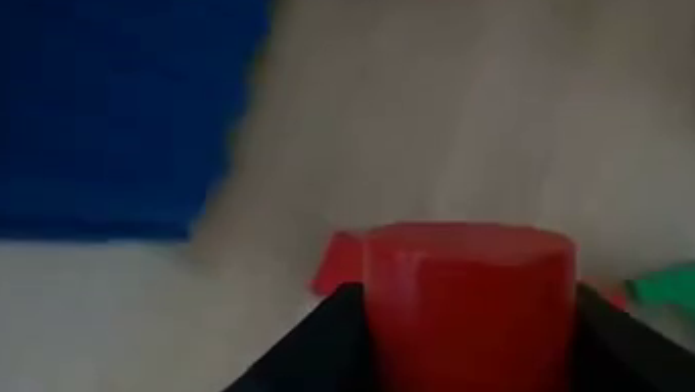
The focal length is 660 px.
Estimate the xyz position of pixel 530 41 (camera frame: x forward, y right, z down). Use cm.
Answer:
(27.6, 7.9, -6.6)

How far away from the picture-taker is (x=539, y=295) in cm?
7.5

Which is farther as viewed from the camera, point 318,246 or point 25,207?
point 318,246

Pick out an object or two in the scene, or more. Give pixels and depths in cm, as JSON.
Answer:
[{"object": "red block", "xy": [467, 331], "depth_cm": 7.4}]

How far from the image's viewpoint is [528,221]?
0.879 ft

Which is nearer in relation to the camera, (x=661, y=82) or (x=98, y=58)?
(x=98, y=58)

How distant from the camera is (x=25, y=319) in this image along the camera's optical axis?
328 mm

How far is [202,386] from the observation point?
0.30 metres

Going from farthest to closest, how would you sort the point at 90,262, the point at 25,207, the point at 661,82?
the point at 90,262
the point at 661,82
the point at 25,207

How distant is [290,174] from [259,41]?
5.9 cm

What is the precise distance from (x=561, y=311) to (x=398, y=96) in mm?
218

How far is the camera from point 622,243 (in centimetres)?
25.7

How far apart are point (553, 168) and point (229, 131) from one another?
0.447 feet

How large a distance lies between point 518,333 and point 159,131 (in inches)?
7.32

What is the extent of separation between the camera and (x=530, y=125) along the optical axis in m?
0.27

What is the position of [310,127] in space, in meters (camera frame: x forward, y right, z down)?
(0.298, -0.016, -0.031)

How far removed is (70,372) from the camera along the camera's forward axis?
0.32 m

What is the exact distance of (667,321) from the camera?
0.812 ft
